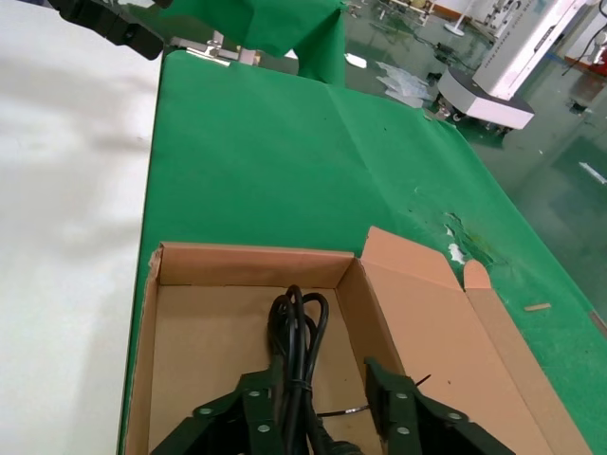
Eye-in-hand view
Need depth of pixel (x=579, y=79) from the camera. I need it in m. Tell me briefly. I'd estimate 5.19 m.
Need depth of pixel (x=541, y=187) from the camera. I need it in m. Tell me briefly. I'd estimate 2.67 m.
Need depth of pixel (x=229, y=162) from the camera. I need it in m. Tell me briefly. I'd estimate 0.47 m.
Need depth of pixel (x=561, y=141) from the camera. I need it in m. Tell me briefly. I'd estimate 3.41 m.
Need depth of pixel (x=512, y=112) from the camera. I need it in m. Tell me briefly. I'd estimate 2.83 m.
